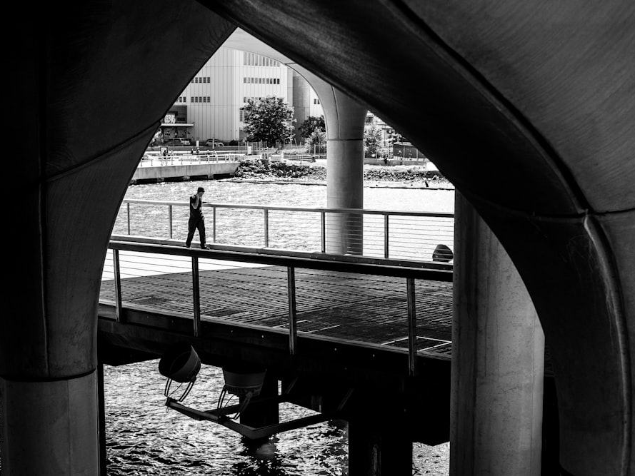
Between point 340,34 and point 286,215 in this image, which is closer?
point 340,34

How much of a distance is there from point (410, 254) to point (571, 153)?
1677 cm

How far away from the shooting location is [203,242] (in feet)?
50.5

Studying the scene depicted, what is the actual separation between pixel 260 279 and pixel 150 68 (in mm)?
5838

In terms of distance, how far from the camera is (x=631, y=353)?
3099mm

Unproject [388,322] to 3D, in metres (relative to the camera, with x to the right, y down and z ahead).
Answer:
(0.67, 0.80, 8.37)

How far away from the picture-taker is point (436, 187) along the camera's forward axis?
60287 mm

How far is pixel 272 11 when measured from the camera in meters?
2.54

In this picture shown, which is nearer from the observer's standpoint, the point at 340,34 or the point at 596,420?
the point at 340,34

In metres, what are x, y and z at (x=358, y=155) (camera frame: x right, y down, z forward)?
(0.82, -1.65, 17.59)

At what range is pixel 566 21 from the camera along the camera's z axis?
7.90 feet

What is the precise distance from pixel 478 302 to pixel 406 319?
3.10 m

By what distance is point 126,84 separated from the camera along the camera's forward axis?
19.5 feet

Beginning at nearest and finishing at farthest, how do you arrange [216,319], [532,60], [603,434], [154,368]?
[532,60] < [603,434] < [216,319] < [154,368]

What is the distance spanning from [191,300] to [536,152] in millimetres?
7661

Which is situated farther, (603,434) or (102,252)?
(102,252)

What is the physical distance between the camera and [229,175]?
67.5m

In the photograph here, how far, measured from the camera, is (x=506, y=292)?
527 centimetres

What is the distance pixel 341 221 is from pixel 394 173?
158 ft

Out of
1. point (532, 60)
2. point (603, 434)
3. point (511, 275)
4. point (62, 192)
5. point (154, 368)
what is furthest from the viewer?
point (154, 368)

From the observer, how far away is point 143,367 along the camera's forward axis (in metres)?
24.7

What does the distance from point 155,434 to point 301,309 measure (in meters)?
10.0

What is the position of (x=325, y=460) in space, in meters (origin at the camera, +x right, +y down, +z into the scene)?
(0.15, 4.16, 16.38)
